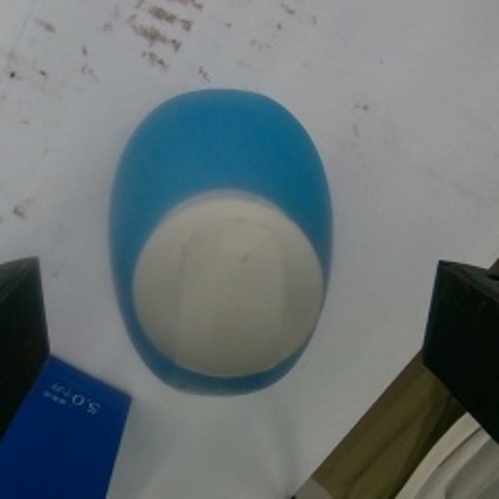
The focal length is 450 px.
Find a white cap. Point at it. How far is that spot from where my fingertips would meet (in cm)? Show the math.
Where the fingertips would meet: pixel (227, 280), depth ≈ 11.4 cm
White cap: pixel (227, 285), depth ≈ 6.7 cm
Forward = object depth - fingertip depth = 6.7 - 11.4 = -4.7 cm
Right of the fingertips ≈ -0.4 cm
Down from the fingertips ≈ -0.2 cm
Straight-line distance = sqrt(forward^2 + right^2 + down^2) = sqrt((-4.7)^2 + (-0.4)^2 + (-0.2)^2) = 4.7 cm
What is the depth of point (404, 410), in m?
0.440
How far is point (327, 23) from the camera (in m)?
0.237
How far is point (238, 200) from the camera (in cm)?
7.2
